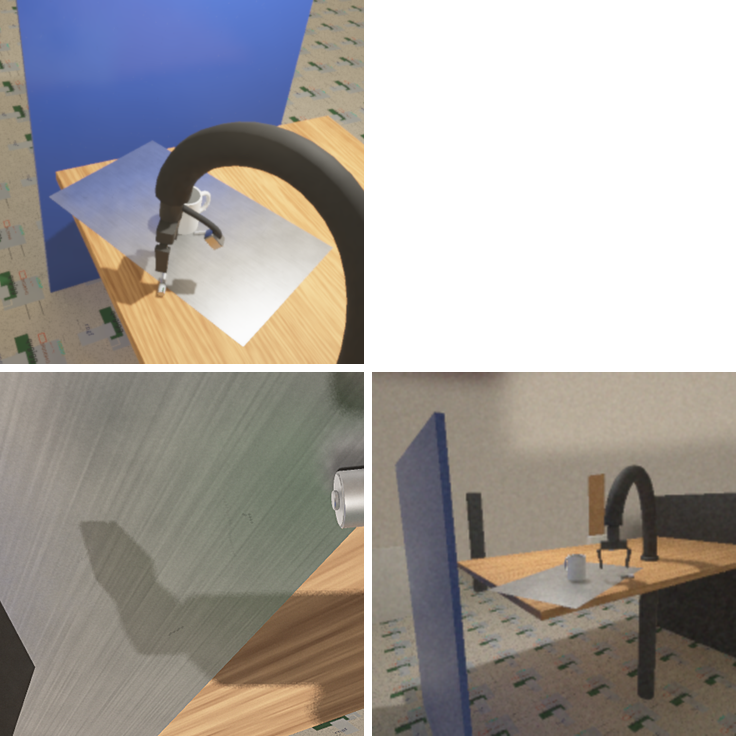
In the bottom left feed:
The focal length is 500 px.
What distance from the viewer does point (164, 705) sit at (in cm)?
21.0

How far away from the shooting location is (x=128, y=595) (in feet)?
0.529

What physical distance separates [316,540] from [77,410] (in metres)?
0.073

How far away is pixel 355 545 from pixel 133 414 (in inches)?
2.89

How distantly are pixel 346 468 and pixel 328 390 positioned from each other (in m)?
0.022

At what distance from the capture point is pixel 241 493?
5.13 inches

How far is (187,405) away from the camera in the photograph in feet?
0.373

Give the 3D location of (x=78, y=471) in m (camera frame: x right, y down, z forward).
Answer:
(-0.026, -0.021, 0.128)

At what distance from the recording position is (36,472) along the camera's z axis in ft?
0.424

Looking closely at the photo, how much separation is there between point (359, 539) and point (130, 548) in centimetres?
6.7

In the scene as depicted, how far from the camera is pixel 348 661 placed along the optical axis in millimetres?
184

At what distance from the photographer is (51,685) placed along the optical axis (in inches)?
7.94

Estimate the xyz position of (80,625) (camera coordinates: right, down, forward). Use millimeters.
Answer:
(-34, 25, 174)

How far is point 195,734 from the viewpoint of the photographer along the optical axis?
0.752ft

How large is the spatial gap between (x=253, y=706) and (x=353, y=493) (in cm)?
12.5

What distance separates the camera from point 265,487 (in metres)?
0.129

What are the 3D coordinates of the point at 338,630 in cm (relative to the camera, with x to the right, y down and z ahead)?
(5.5, 2.7, 17.1)

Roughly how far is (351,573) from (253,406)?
0.215 ft
